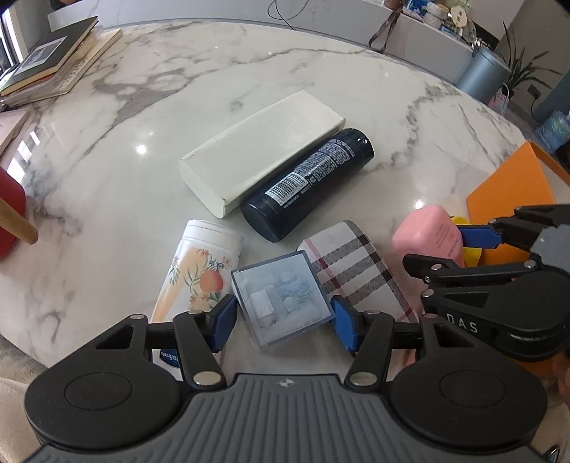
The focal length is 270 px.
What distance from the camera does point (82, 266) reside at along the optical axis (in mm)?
171

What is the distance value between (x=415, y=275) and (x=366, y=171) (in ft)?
0.398

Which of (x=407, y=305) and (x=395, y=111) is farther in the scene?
(x=395, y=111)

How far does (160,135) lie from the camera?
0.768 feet

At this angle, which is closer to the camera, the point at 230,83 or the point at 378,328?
the point at 378,328

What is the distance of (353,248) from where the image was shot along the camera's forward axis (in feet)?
0.622

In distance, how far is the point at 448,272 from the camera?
0.129 m

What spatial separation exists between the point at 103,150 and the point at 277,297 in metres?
0.236

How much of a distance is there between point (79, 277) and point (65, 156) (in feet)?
0.494

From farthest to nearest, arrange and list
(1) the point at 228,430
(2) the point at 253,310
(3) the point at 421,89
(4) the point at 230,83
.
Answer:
(3) the point at 421,89
(4) the point at 230,83
(2) the point at 253,310
(1) the point at 228,430

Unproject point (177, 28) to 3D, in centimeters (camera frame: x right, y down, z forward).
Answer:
(-20.0, -38.6, 34.6)

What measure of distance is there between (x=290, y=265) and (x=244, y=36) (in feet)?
1.346

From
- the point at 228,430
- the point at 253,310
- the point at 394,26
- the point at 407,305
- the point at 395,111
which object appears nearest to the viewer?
the point at 228,430

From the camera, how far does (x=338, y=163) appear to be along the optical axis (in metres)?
0.210

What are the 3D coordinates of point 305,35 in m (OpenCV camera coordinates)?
(0.035, -0.366, 0.378)

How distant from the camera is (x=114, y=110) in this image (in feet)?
0.793

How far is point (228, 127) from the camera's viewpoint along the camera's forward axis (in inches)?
9.81

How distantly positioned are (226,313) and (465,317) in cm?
11.1

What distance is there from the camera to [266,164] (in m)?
0.199

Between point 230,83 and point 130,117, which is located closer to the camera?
point 130,117

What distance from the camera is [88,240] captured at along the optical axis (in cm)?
18.0

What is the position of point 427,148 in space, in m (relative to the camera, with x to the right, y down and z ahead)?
(0.180, -0.113, 0.290)

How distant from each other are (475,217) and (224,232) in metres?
0.261
